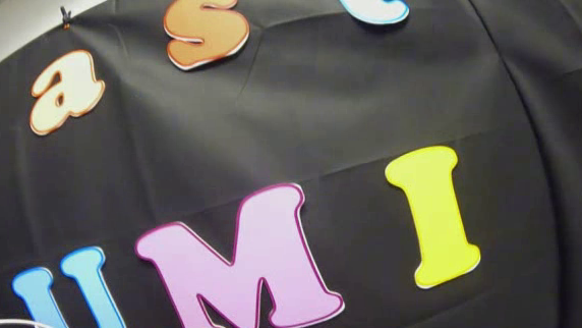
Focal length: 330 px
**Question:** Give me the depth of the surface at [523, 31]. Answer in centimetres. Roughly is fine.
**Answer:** 62

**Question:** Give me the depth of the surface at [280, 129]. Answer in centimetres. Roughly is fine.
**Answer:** 63

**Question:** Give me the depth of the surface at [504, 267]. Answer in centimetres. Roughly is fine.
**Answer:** 55

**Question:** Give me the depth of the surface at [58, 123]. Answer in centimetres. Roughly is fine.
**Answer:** 64

